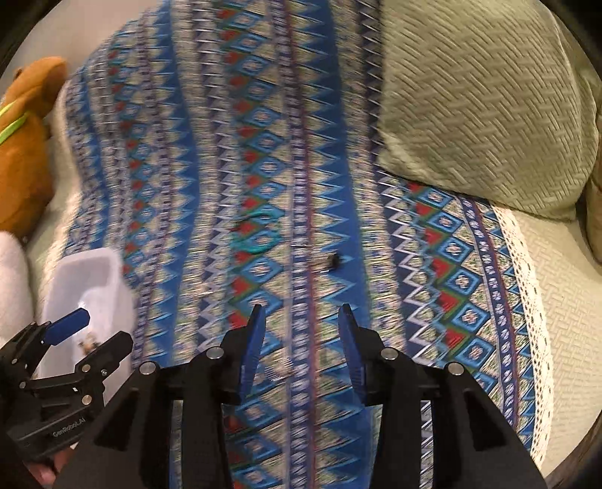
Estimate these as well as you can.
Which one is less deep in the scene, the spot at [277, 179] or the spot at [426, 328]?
spot at [426, 328]
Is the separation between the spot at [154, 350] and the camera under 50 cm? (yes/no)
yes
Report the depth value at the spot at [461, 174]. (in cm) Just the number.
21.6
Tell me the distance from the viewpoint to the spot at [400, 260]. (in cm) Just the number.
22.0
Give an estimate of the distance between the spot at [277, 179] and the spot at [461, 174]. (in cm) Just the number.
23.8
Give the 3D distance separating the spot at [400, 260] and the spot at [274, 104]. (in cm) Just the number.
24.7
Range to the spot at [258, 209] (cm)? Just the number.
28.5
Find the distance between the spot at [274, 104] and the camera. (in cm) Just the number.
25.9
